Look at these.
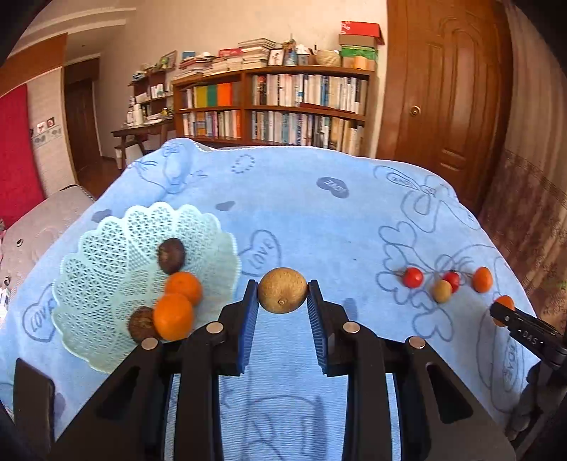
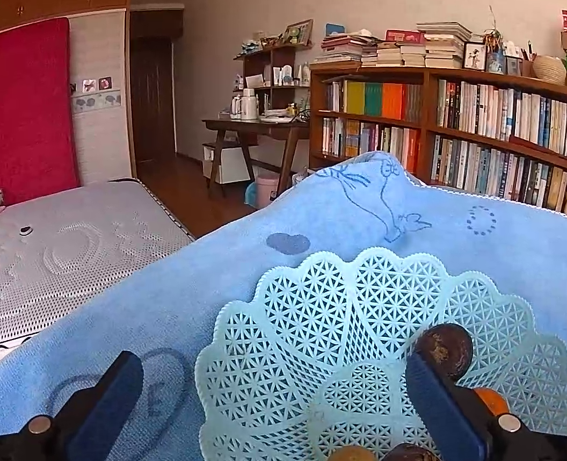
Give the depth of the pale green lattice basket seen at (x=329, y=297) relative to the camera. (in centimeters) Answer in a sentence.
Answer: The camera is 22.1 cm from the pale green lattice basket seen at (x=329, y=297).
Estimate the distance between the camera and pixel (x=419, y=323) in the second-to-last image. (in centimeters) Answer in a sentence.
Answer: The depth is 19.2 cm.
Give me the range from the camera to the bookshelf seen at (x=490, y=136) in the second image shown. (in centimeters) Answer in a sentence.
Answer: That's 111.9 cm.
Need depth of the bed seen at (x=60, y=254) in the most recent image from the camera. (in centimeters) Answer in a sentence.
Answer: The camera is 108.2 cm from the bed seen at (x=60, y=254) in the most recent image.
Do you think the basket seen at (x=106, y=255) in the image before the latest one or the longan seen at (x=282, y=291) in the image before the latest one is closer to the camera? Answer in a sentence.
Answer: The longan is in front.
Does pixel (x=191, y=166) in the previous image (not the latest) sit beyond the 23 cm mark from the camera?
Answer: yes
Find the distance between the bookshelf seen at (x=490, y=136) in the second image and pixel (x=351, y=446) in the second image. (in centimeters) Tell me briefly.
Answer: Best guess: 137.1 cm.
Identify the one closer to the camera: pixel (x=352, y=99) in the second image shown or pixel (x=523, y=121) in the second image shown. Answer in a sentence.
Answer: Pixel (x=523, y=121) in the second image shown is closest.
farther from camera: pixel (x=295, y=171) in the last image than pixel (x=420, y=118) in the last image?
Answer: yes
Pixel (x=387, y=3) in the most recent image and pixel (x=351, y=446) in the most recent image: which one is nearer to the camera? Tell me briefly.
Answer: Pixel (x=351, y=446) in the most recent image.
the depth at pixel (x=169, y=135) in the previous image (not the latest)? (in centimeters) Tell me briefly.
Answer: Roughly 172.5 cm.
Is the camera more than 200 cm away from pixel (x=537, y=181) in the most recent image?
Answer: no
